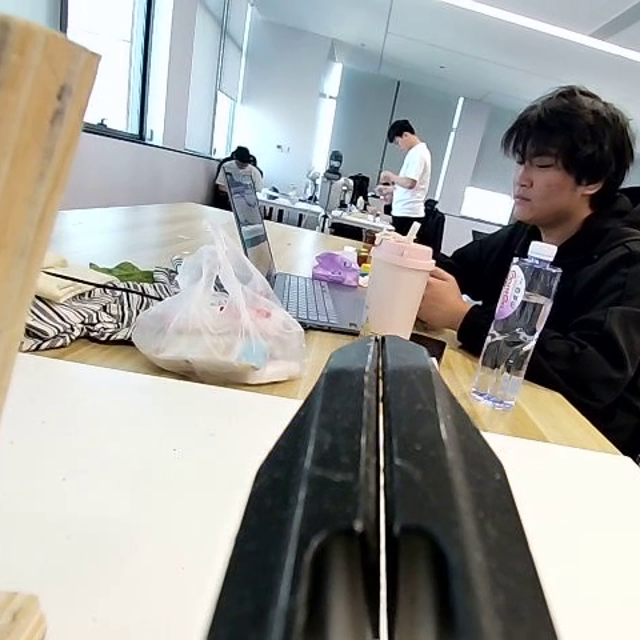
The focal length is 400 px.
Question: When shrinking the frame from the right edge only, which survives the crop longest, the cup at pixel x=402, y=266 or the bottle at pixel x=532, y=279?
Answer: the cup

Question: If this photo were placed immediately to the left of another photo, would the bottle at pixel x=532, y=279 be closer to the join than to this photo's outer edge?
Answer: yes

